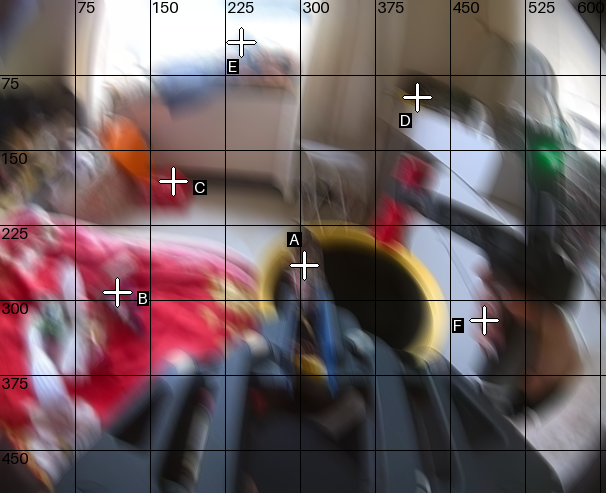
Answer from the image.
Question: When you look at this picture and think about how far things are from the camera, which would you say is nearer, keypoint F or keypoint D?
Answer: Between keypoint F and keypoint D, the one more in the foreground is keypoint F.

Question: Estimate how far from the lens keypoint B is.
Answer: From the lens, keypoint B is about 0.247 m away.

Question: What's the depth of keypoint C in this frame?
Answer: From where the picture was taken, keypoint C is about 1.324 m away.

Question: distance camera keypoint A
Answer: The distance between the lens and keypoint A is 0.122 m.

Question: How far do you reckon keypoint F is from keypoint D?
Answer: The distance of keypoint F from keypoint D is about 1.301 m.

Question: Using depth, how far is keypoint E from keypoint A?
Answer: Taking depth into account, keypoint E and keypoint A are 1.604 m apart.

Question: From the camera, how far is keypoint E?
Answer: The distance from the camera to keypoint E is 1.020 m.

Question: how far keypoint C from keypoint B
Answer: Keypoint B lies at a distance from keypoint C of about 1.315 m.

